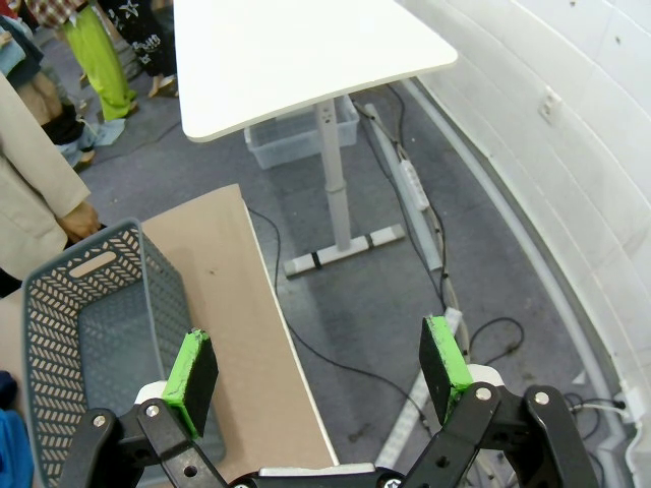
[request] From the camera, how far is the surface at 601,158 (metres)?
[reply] 0.81
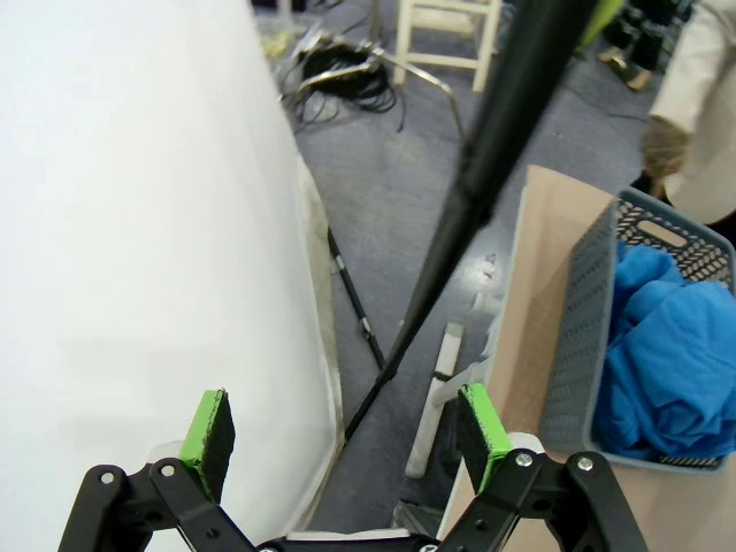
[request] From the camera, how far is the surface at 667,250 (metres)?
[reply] 0.46
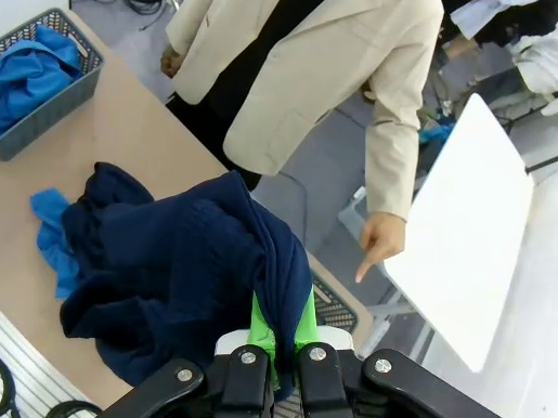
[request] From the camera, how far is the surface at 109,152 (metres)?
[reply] 0.83
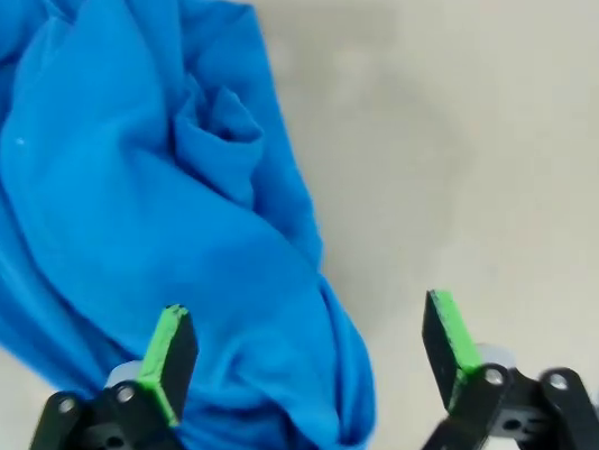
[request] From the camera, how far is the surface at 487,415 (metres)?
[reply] 0.08
